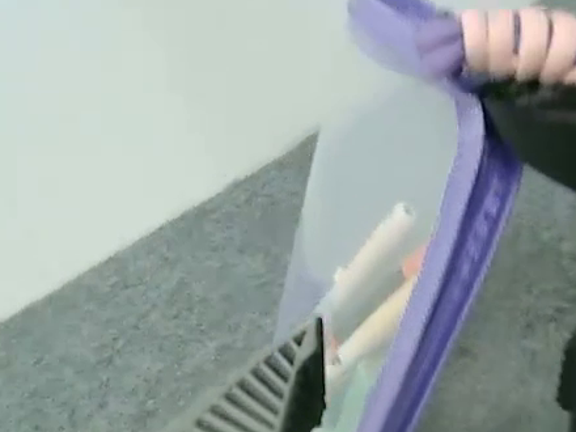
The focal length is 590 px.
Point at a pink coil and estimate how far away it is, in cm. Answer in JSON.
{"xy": [525, 43], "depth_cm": 14.5}
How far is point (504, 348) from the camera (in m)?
0.333
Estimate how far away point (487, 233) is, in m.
0.168
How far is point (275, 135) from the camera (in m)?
0.551
